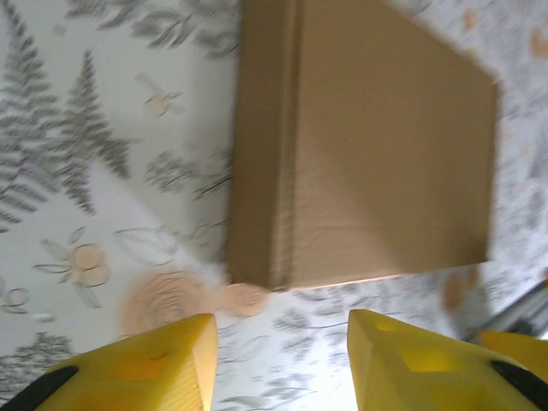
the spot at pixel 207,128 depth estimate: 16 centimetres
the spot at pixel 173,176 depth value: 15 centimetres
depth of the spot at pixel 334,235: 15 centimetres
